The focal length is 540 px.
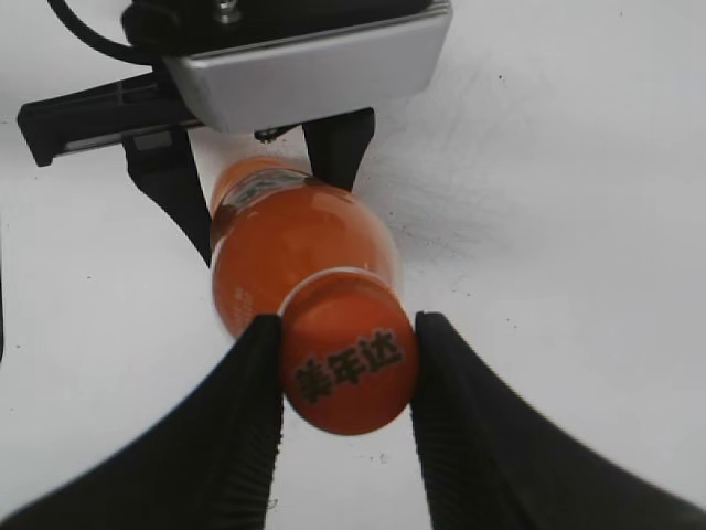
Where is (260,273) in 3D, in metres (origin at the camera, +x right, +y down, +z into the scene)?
(-0.025, 0.008, 0.145)

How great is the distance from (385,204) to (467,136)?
0.072 m

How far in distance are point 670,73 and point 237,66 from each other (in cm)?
37.5

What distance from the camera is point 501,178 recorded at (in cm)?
37.6

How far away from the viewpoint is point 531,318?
405 mm

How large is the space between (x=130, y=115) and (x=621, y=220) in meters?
0.351

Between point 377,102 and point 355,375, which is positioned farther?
point 377,102

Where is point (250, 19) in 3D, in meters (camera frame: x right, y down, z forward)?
(-0.025, -0.055, 0.132)

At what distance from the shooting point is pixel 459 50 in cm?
35.1

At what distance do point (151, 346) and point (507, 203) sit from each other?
0.255 meters

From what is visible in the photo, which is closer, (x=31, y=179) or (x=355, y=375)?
(x=355, y=375)

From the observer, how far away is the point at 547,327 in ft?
1.348

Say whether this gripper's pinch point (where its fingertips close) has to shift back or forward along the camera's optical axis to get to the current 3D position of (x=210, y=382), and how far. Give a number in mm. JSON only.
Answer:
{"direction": "back", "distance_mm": 32}

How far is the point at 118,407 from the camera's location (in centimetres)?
34.0

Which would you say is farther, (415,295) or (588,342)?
(588,342)

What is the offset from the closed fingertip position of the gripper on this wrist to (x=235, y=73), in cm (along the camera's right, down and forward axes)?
(-2.8, -6.7, 1.1)

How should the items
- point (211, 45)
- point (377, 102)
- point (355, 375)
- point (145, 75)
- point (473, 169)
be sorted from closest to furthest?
1. point (355, 375)
2. point (211, 45)
3. point (377, 102)
4. point (145, 75)
5. point (473, 169)

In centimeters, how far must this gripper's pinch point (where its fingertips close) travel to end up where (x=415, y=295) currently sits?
26.0

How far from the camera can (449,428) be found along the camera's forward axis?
0.087 metres

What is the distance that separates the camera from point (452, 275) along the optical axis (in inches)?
15.03

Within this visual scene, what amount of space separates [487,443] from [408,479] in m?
0.365

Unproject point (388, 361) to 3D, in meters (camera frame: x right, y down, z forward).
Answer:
(0.006, 0.023, 0.106)

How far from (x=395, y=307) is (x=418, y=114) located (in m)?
0.263

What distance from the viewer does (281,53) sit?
0.433 ft

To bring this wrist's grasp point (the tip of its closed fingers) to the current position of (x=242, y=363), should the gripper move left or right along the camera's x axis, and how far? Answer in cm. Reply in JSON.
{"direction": "left", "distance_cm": 1.9}

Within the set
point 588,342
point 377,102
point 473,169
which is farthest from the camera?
point 588,342

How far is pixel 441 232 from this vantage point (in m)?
0.373
